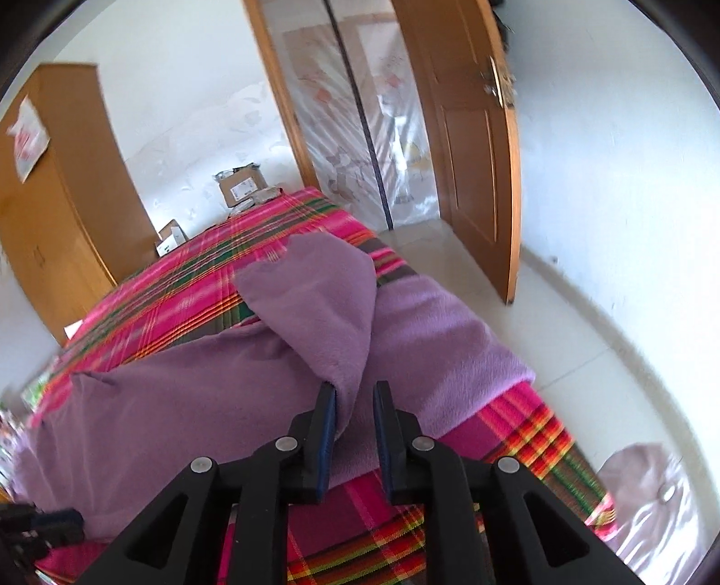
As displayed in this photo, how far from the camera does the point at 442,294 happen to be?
20.8 cm

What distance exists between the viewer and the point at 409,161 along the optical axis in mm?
1729

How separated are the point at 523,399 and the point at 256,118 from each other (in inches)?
61.58

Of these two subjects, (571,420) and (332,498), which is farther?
(571,420)

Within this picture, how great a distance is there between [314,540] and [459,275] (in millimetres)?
1378

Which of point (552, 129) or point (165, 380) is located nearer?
point (165, 380)

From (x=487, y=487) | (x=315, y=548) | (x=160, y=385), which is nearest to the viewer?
(x=487, y=487)

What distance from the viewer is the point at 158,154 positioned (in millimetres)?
1119

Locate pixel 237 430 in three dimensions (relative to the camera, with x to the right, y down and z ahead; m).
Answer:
(-0.073, 0.081, 0.139)

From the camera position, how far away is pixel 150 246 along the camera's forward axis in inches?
50.04

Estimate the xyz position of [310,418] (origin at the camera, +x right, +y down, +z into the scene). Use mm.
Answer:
(-17, 44, 91)

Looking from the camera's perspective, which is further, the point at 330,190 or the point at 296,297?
the point at 330,190

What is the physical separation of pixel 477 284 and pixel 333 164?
113.6 centimetres

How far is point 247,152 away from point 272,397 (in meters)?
1.484

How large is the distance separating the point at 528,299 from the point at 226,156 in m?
1.656

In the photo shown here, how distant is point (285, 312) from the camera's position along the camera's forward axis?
0.192 metres

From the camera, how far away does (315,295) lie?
0.644ft

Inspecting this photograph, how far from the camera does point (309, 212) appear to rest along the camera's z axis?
0.483m

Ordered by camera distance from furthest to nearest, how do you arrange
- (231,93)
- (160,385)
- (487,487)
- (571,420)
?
(231,93), (571,420), (160,385), (487,487)

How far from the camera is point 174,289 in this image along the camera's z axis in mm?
389

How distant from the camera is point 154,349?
265 mm

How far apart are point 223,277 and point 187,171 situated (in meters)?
1.335

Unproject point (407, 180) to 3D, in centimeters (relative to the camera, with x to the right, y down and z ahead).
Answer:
(32.8, -77.8, 180.2)
